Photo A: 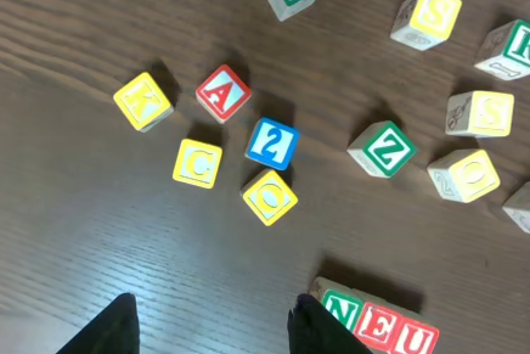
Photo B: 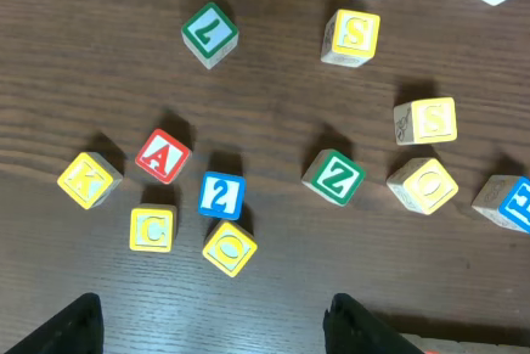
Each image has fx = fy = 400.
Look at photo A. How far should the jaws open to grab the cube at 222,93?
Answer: 0.031 m
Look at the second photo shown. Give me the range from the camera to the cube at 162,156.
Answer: 0.278 m
